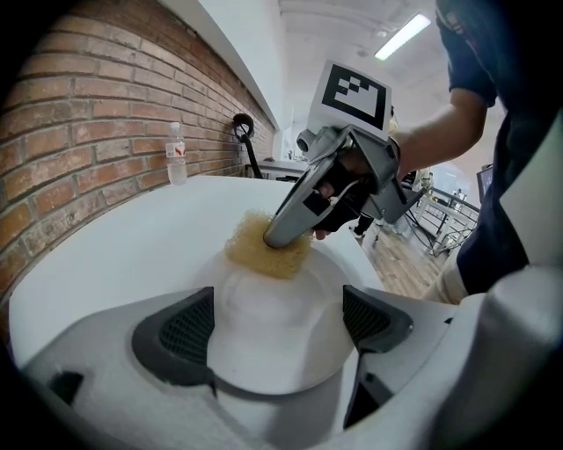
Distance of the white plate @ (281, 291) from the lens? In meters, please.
0.120
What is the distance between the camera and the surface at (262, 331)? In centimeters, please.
8.5
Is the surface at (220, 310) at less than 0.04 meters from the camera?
Nope
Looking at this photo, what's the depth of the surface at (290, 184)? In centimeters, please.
57.4
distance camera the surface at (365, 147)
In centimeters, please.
9.8
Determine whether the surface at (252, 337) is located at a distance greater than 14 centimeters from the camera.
Nope
